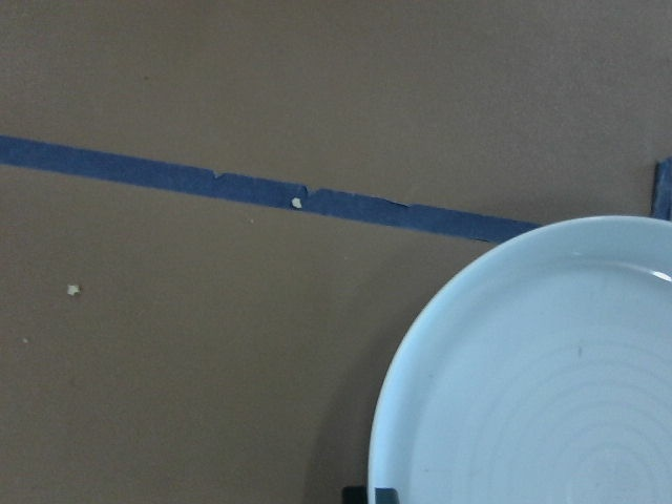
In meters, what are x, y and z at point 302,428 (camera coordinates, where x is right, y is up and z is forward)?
(-0.011, -0.057, 0.159)

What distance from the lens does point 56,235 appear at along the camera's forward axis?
6.25 inches

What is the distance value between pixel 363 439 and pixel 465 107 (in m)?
0.124

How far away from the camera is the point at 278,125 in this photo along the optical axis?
0.566 feet

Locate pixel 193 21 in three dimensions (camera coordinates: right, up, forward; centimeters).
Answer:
(-5.1, 8.3, 17.4)

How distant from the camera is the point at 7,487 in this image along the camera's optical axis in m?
0.147

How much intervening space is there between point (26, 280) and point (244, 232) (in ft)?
0.230

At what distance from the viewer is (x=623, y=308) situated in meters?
0.170

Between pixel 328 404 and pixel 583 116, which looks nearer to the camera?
pixel 328 404

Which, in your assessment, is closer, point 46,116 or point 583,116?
point 46,116

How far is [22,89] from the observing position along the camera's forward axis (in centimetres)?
16.4

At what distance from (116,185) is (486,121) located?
0.134 metres

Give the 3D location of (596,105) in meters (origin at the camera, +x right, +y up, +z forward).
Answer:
(0.101, 0.058, 0.189)

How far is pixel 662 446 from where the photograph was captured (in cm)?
16.6

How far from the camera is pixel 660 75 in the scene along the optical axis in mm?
194

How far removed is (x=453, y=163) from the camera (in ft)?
0.585

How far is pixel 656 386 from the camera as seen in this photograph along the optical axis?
16.8cm

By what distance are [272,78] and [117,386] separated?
11.7 cm

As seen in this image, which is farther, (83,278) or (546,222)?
(546,222)

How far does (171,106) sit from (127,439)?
0.363 ft
